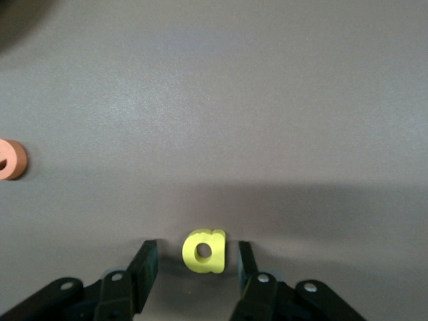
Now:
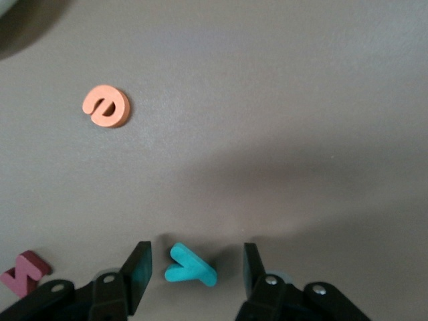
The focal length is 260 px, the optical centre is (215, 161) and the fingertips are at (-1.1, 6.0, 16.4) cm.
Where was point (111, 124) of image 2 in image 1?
[5, 176]
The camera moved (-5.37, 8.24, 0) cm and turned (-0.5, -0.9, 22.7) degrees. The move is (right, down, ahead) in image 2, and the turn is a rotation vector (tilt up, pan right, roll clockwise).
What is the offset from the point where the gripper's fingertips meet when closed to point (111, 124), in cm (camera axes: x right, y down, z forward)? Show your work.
Same point in image 1: (5, 176)
Lens distortion: small
Corrected for the turn = (5, 176) rotated by (0.5, 0.9, -22.7) degrees = (33, 252)
Parallax in y = 252 - 124 = 128 px
Pixels from centre = 252 - 161 = 91 px
Depth = (focal length × move down - pixels from centre × move ahead) / parallax = (260 × 8.24 - 91 × 0) / 128 = (2142.4 - 0) / 128 = 2142.4 / 128 = 16.7 cm
Right of the camera = (x - centre x) × depth / focal length = (111 - 215) × 16.7 / 260 = -6.7 cm
Down from the camera = (y - centre y) × depth / focal length = (124 - 161) × 16.7 / 260 = -2.4 cm
From the fingertips = (right, down, depth) - fingertips = (-6.7, -2.4, 16.7) - (-1.1, 6.0, 16.4) = (-5.6, -8.4, 0.3) cm
Would the fingertips close on that exact spot? no
